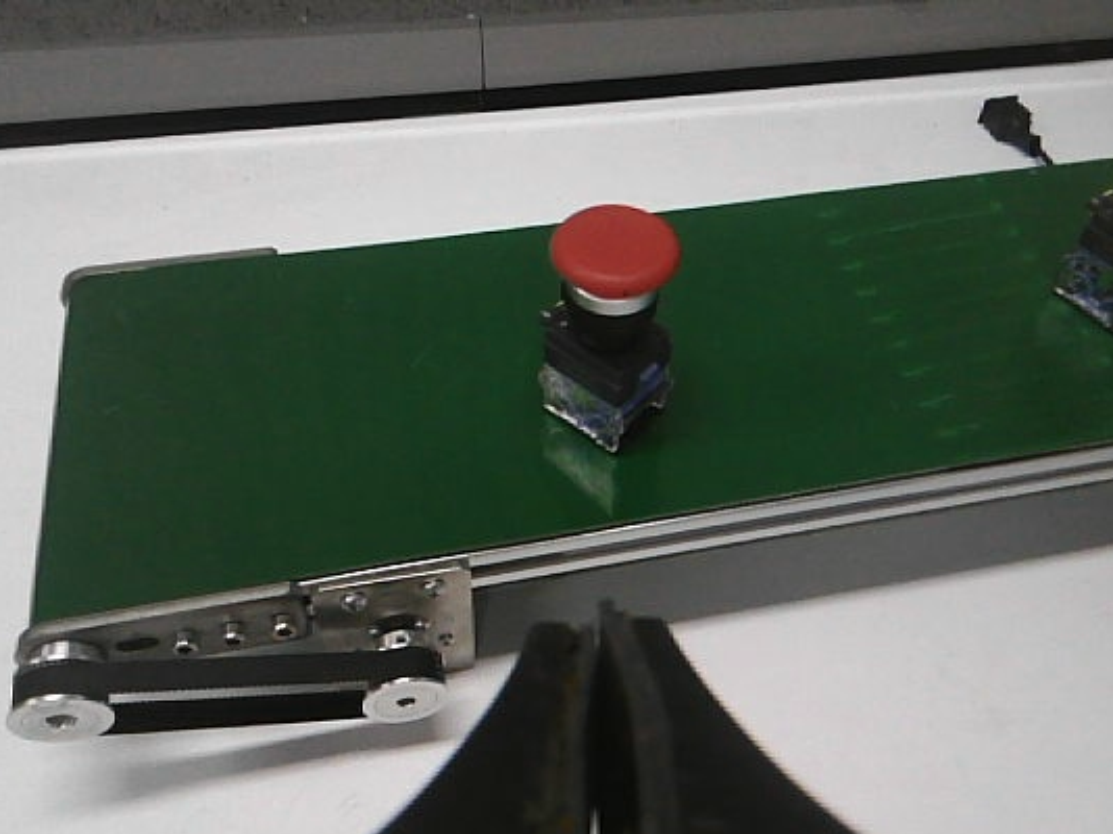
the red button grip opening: 0.038 m
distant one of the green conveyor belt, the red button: the green conveyor belt
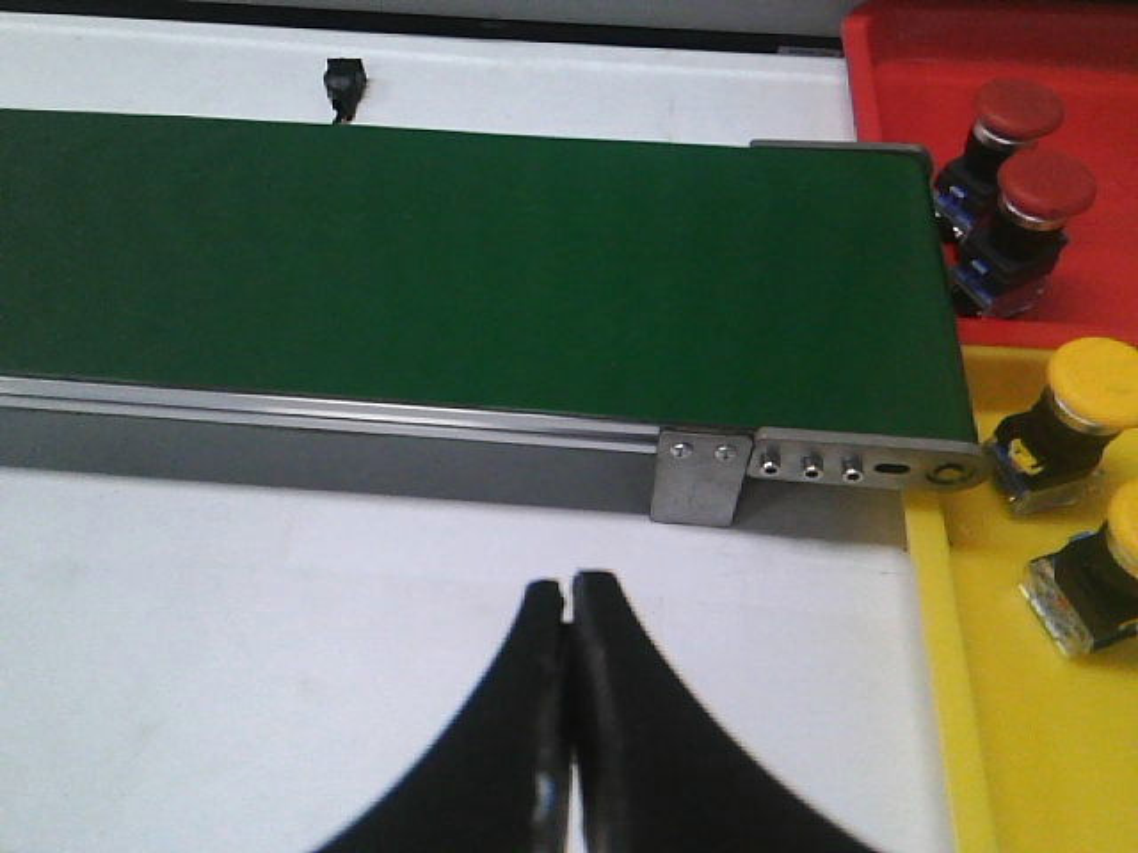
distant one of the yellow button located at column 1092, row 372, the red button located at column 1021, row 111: the red button
